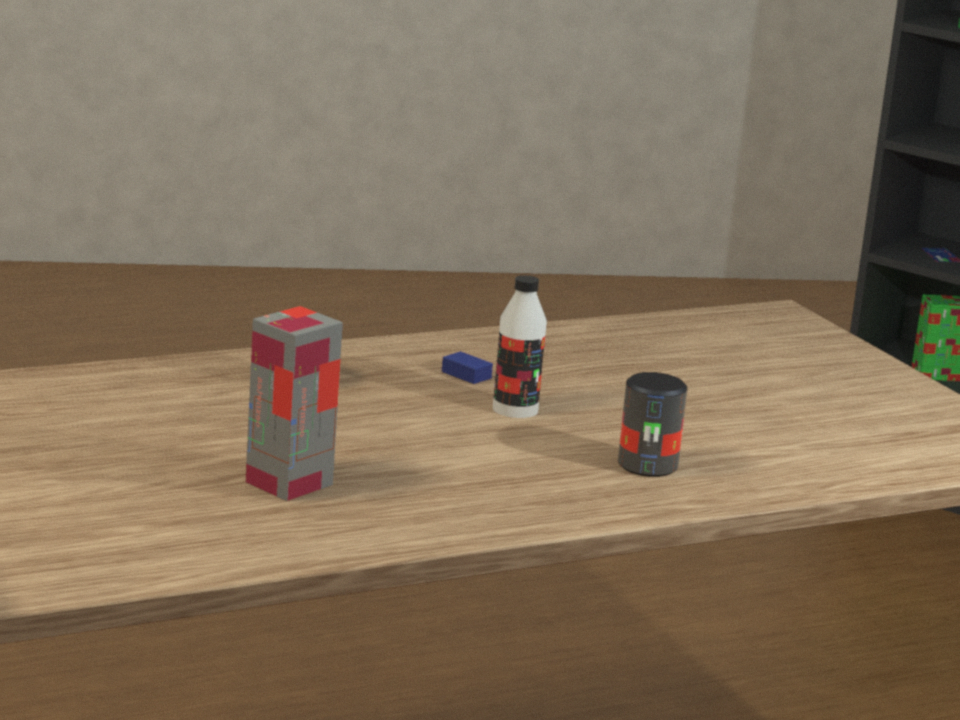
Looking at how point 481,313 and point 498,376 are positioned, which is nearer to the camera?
point 498,376

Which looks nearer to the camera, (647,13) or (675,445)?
(675,445)

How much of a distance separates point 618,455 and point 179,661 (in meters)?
1.237

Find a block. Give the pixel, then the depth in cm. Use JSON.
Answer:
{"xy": [467, 367], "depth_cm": 289.9}

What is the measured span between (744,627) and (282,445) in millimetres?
1648

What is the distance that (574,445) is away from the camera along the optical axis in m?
2.727

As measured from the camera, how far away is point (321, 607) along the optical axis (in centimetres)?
387.3

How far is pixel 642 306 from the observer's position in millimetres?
5598

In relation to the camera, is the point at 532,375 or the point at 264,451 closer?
the point at 264,451

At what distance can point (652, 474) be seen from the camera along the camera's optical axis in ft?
8.682

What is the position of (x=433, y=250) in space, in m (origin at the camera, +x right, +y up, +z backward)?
(-0.120, 0.283, -5.719)

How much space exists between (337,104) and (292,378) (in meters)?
3.166

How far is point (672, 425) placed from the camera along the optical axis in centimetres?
263.1

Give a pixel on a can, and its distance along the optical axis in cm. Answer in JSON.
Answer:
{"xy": [652, 424], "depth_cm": 262.4}

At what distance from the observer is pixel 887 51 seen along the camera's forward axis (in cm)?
573.4

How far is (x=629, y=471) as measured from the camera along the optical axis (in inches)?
104.61

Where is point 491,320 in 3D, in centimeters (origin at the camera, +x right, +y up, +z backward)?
(2.8, 9.6, -540.2)

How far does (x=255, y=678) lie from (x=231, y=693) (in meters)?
0.065

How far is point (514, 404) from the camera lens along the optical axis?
9.165ft
